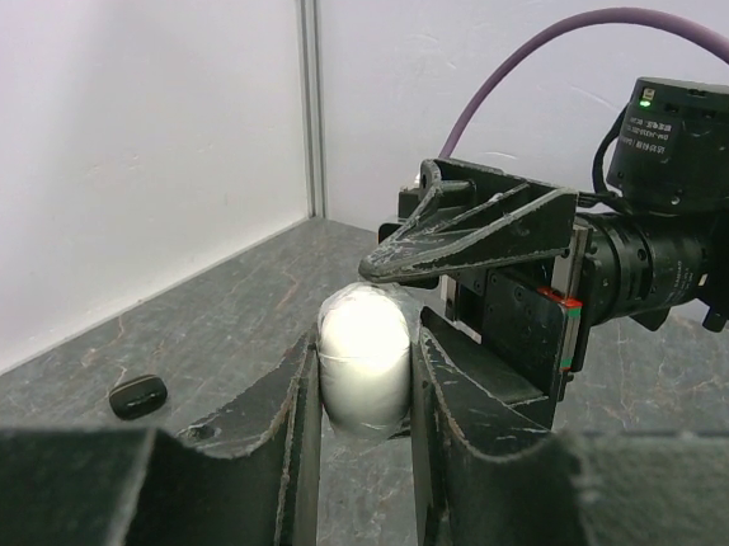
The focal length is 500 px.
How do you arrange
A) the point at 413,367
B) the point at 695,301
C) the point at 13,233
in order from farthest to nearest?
the point at 695,301 → the point at 13,233 → the point at 413,367

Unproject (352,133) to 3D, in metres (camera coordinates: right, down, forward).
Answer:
(-0.022, -0.252, 0.905)

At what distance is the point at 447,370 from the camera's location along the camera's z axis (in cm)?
11.1

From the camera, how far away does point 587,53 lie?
64.6 centimetres

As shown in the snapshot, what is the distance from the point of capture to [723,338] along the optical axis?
2.028 ft

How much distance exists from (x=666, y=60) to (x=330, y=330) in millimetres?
670

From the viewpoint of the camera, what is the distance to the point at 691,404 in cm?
51.8

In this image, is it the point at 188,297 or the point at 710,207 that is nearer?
the point at 710,207

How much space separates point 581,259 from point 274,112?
76.1cm

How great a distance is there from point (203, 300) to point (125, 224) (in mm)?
148

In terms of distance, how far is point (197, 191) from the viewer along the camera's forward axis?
2.535ft

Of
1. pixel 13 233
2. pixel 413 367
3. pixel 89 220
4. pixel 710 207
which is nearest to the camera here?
pixel 413 367

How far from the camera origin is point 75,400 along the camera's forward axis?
53.0 cm

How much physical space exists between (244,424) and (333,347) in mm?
44

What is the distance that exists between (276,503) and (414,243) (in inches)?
4.78

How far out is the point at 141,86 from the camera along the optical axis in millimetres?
656

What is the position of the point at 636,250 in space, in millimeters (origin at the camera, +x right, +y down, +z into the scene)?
(130, -11, 233)

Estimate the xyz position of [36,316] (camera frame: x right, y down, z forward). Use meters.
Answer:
(-0.407, 0.054, 0.620)

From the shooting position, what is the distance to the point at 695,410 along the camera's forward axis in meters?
0.508

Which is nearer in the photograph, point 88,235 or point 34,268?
point 34,268

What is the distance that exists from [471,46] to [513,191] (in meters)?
0.624

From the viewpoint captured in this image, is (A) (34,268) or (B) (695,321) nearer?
(A) (34,268)

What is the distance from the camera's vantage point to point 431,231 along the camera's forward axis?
0.617 ft
